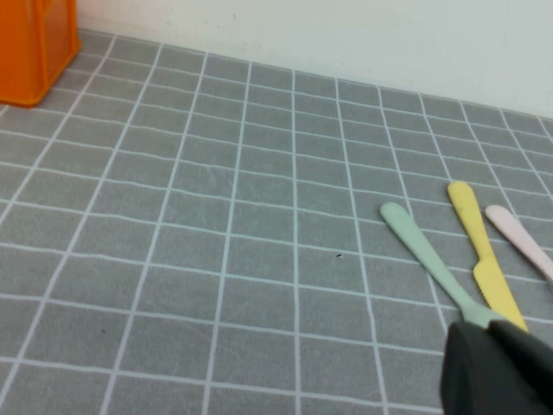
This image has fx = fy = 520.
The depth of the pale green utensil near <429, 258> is forty-one centimetres.
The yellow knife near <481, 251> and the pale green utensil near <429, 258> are five centimetres apart.
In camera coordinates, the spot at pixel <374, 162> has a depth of fifty-one centimetres.
